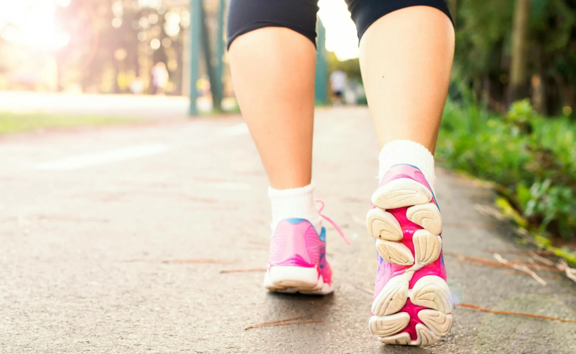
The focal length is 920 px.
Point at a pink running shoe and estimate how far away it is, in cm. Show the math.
Location: (408, 261)
Opposite edges: (401, 164), (415, 344)
Size in pixels = √((415 − 401)² + (344 − 164)²) = 181 px
True size ≈ 22.6 cm
Depth = focal length × true size / size in pixels = 920 × 22.6 / 181 = 114.9 cm
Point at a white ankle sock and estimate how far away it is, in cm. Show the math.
Location: (407, 157)
Opposite edges: (380, 151), (433, 165)
Size in pixels = √((433 − 380)² + (165 − 151)²) = 55 px
True size ≈ 7.2 cm
Depth = focal length × true size / size in pixels = 920 × 7.2 / 55 = 120.4 cm
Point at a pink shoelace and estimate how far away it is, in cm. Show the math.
Location: (331, 221)
Opposite edges: (316, 200), (349, 245)
Size in pixels = √((349 − 316)² + (245 − 200)²) = 56 px
True size ≈ 8.9 cm
Depth = focal length × true size / size in pixels = 920 × 8.9 / 56 = 146.2 cm
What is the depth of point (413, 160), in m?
1.201
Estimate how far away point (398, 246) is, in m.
1.146
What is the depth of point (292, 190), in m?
1.352
